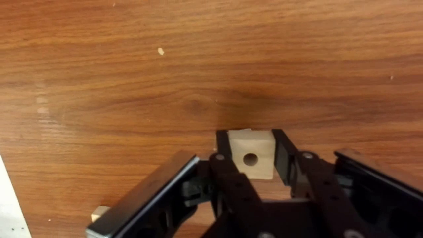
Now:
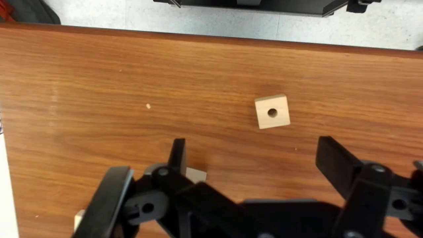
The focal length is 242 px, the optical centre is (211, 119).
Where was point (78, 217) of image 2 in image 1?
[95, 215]
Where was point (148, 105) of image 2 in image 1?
[160, 50]
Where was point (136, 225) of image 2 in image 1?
on the gripper
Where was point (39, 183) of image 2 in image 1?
[43, 179]
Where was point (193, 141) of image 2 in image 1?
[232, 92]
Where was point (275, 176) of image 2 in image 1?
[358, 125]
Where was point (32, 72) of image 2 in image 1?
[2, 32]
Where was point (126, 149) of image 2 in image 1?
[141, 119]
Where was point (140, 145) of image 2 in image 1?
[158, 110]
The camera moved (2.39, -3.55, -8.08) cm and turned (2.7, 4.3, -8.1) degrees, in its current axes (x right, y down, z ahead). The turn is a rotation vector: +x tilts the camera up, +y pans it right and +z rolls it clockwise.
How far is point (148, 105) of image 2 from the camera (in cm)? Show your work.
Same point in image 1: (160, 50)
Lens distortion: small
Without the rotation = (160, 50) rotated by (-2.7, -4.3, 8.1) degrees = (151, 53)
Parallax in y = 53 - 105 = -52 px
Pixels from centre = 53 - 119 = -66 px
Depth = (focal length * move down - pixels from centre * move ahead) / parallax = (242 * (-3.55) - (-66) * (-8.08)) / (-52) = (-859.1 - 533.28) / (-52) = -1392.38 / (-52) = 26.8 cm
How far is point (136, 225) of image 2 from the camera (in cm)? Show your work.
Same point in image 1: it moves with the camera, so can't triangulate
Depth ~ 11.4 cm
